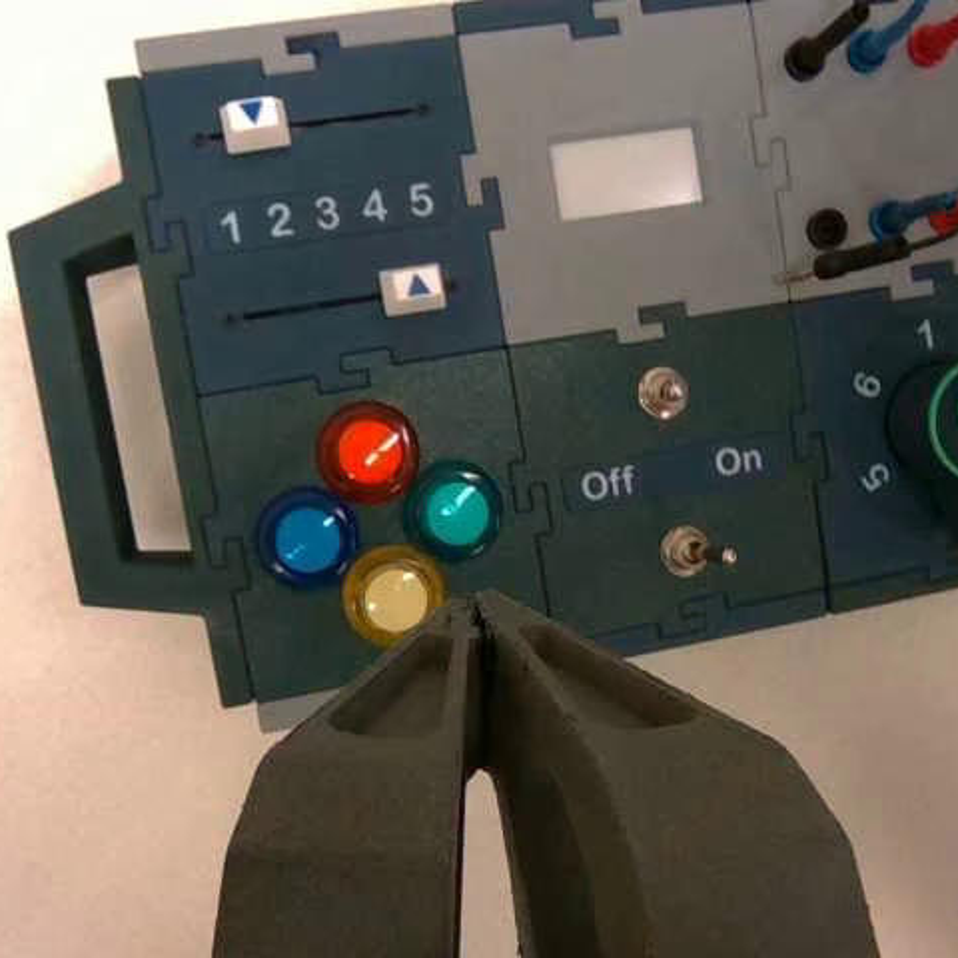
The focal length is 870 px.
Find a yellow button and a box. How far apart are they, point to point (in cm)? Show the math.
Yellow button: pixel (394, 589), depth: about 27.7 cm
Box: pixel (609, 400), depth: about 29.1 cm
Gap across the image: about 9.5 cm
Depth gap = 29.1 - 27.7 = 1.4 cm
Total distance = sqrt(gap across the image^2 + depth gap^2) = sqrt(9.5^2 + 1.4^2) = 9.6 cm
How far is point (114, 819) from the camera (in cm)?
36.6
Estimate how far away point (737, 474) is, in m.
0.30
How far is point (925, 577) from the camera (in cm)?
30.9
